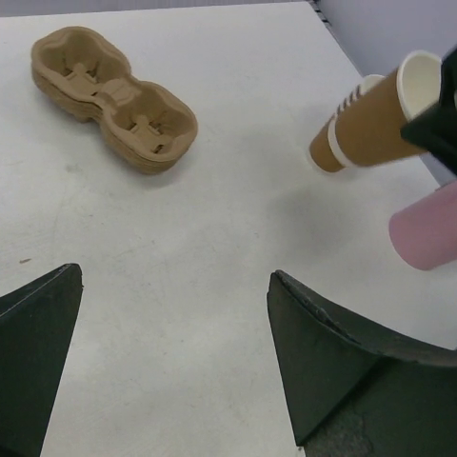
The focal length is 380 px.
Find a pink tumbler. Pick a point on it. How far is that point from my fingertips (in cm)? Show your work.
Where the fingertips would meet: pixel (172, 276), depth ≈ 14.9 cm
Pink tumbler: pixel (447, 228), depth ≈ 51.4 cm
Ahead = object depth - fingertip depth = 51.4 - 14.9 = 36.5 cm
Right of the fingertips ≈ 36.8 cm
Down from the fingertips ≈ -2.4 cm
Distance = √(ahead² + right² + down²) = √(36.5² + 36.8² + (-2.4)²) = 51.9 cm
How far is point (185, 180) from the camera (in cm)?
51.0
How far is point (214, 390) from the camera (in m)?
0.41
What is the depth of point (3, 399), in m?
0.09
